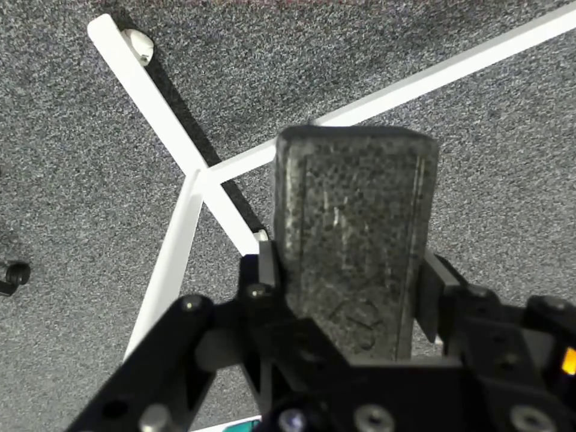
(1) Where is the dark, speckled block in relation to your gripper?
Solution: between its fingers
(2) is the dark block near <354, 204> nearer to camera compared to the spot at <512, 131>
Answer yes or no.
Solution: yes
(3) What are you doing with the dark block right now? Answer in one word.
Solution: Holding
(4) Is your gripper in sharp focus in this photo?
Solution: No, the gripper looks blurry while the carpet behind it is sharper.
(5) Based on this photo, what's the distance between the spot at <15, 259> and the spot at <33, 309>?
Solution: 23.3 cm
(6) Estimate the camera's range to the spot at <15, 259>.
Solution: 123.2 cm
